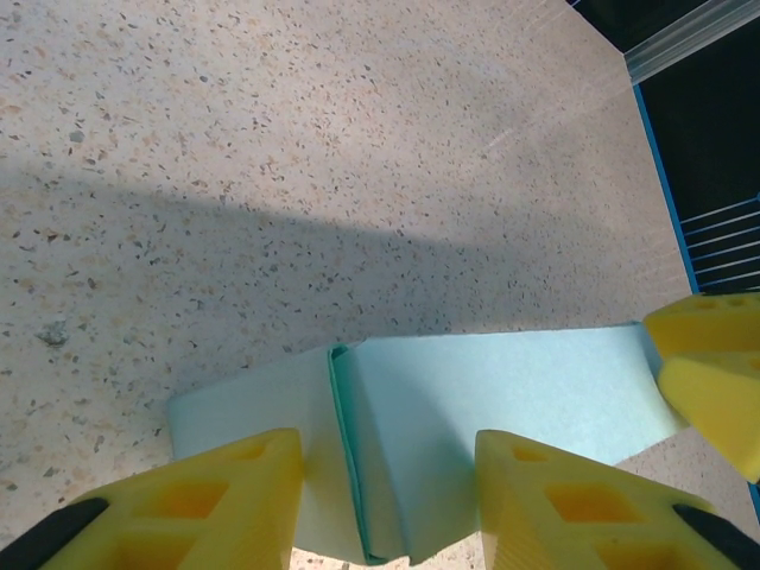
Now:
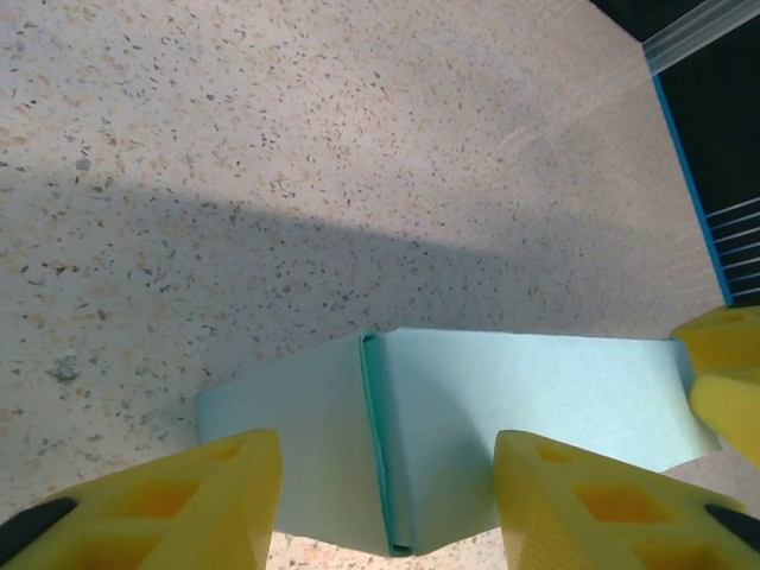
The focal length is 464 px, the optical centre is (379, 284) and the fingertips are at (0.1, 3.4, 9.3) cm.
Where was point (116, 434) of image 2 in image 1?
[104, 399]
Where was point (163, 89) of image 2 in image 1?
[157, 68]
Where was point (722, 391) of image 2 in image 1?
[689, 375]
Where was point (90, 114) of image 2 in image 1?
[85, 88]
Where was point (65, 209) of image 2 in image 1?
[58, 179]
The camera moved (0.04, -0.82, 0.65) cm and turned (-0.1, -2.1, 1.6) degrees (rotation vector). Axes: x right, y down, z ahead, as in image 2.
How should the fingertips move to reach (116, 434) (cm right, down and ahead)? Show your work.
In image 1: (104, 399)
Lens distortion: small
Without the rotation = (104, 399) rotated by (0.1, 2.1, -1.6) degrees = (130, 403)
Disparity in y = 403 - 434 = -31 px
Pixels from centre = 403 - 284 = 119 px
Depth = (focal length * move down - pixels from centre * move ahead) / disparity = (464 * (-0.82) - 119 * 0.65) / (-31) = (-380.48 - 77.35) / (-31) = -457.83 / (-31) = 14.8 cm
Right of the camera = (x - centre x) * depth / focal length = (116 - 379) * 14.8 / 464 = -8.4 cm
Down from the camera = (y - centre y) * depth / focal length = (434 - 284) * 14.8 / 464 = 4.8 cm
From the fingertips = (right, down, depth) - fingertips = (-8.4, 4.8, 14.8) - (0.1, 3.4, 9.3) = (-8.5, 1.4, 5.5) cm
Between the fingers? no
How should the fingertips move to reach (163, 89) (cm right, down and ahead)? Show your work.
In image 1: (157, 68)
Lens distortion: small, but the shift is too small to rely on once the turn is undone
Estimated depth ≈ 18.7 cm
Right of the camera = (x - centre x) * depth / focal length = (163 - 379) * 18.7 / 464 = -8.7 cm
Down from the camera = (y - centre y) * depth / focal length = (89 - 284) * 18.7 / 464 = -7.9 cm
From the fingertips = (right, down, depth) - fingertips = (-8.7, -7.9, 18.7) - (0.1, 3.4, 9.3) = (-8.8, -11.3, 9.4) cm
Between the fingers? no
